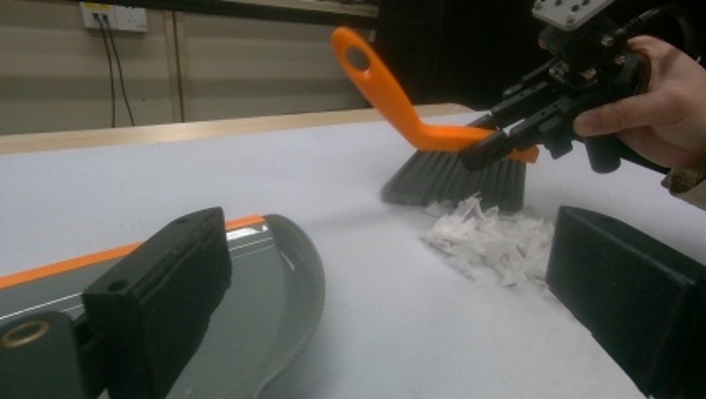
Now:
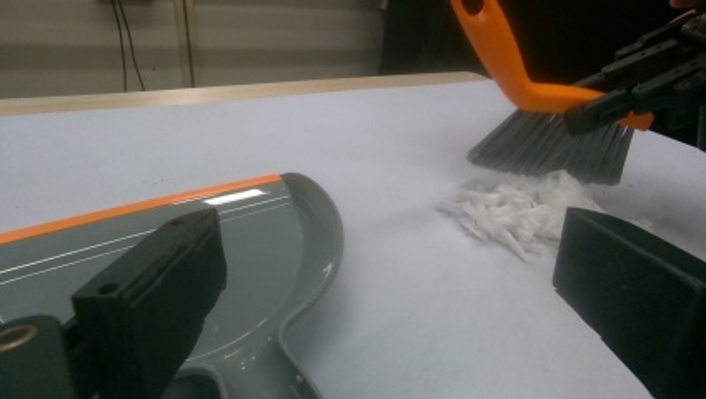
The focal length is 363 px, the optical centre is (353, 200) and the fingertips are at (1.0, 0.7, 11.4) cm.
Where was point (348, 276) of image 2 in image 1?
[330, 323]
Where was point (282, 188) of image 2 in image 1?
[265, 230]
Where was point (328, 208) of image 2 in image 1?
[309, 250]
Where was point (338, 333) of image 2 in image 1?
[319, 390]
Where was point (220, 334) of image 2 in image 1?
[193, 396]
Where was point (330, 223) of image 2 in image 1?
[312, 267]
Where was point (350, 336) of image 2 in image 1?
[333, 392]
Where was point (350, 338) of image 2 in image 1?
[333, 394]
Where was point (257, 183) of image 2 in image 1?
[240, 225]
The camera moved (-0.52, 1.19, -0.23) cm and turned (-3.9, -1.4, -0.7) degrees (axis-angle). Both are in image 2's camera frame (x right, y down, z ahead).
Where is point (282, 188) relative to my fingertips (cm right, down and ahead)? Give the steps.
Match in image 1: (265, 230)
Lens distortion: small
Corrected for the turn = (265, 230) rotated by (3.9, 1.4, 0.7) degrees = (274, 204)
Parallax in y = 204 - 188 = 16 px
Pixels from centre = 204 - 200 = 4 px
Depth = (focal length × move down - pixels from centre × move ahead) / parallax = (363 × 1.19 - 4 × (-0.23)) / 16 = (431.97 - (-0.92)) / 16 = 432.89 / 16 = 27.1 cm
Right of the camera = (x - centre x) × depth / focal length = (282 - 353) × 27.1 / 363 = -5.3 cm
Down from the camera = (y - centre y) × depth / focal length = (188 - 200) × 27.1 / 363 = -0.9 cm
From the fingertips = (right, down, depth) - fingertips = (-5.3, -0.9, 27.1) - (1.0, 0.7, 11.4) = (-6.3, -1.6, 15.7) cm
Would the fingertips close on that exact spot? no
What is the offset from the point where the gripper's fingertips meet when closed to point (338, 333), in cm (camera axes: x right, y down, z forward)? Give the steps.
Match in image 1: (319, 390)
Lens distortion: small
Corrected for the turn = (319, 390) rotated by (3.9, 1.4, 0.7) degrees = (327, 359)
Parallax in y = 359 - 333 = 26 px
Pixels from centre = 359 - 200 = 159 px
Depth = (focal length × move down - pixels from centre × move ahead) / parallax = (363 × 1.19 - 159 × (-0.23)) / 26 = (431.97 - (-36.57)) / 26 = 468.54 / 26 = 18.0 cm
Right of the camera = (x - centre x) × depth / focal length = (338 - 353) × 18.0 / 363 = -0.7 cm
Down from the camera = (y - centre y) × depth / focal length = (333 - 200) × 18.0 / 363 = 6.6 cm
From the fingertips = (right, down, depth) - fingertips = (-0.7, 6.6, 18.0) - (1.0, 0.7, 11.4) = (-1.7, 5.9, 6.6) cm
Would the fingertips close on that exact spot? no
